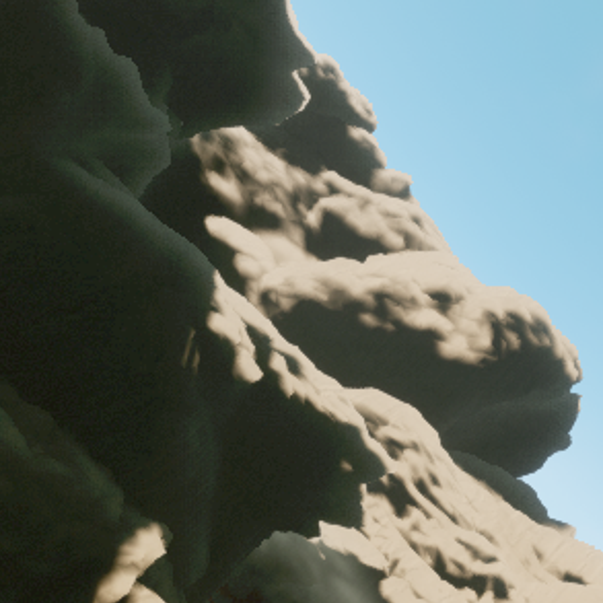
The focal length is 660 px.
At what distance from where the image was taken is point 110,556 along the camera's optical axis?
904 inches

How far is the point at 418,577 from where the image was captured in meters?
52.4

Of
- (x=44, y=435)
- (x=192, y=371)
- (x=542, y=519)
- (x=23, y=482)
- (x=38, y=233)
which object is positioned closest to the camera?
(x=23, y=482)

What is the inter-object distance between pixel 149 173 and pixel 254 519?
896 inches

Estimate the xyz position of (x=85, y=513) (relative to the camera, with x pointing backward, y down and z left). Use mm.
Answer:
(-23174, 7294, 7435)

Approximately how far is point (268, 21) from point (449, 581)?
160 feet

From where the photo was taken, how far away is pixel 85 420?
27517mm

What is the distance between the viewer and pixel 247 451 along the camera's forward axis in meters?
36.7

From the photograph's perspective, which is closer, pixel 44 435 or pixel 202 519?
pixel 44 435

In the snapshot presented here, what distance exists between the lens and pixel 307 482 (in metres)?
37.2

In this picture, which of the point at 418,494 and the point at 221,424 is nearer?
the point at 221,424

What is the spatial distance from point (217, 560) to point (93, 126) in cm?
2299

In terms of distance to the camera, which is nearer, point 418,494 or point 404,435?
point 418,494

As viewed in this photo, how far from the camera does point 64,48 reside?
2621 centimetres

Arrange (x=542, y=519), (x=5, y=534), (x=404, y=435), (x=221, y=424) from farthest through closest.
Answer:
(x=542, y=519) > (x=404, y=435) > (x=221, y=424) > (x=5, y=534)

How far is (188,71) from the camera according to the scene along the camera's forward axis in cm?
5438

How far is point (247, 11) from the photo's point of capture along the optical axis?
51.7m

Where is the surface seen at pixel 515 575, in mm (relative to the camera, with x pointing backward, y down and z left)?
(-60091, 24718, -19448)

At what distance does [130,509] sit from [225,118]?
141 ft

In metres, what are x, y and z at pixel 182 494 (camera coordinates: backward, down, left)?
(-30.58, 8.82, 5.43)

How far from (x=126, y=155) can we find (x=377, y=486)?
3861 centimetres

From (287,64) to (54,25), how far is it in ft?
117

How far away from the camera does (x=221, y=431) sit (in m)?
35.5
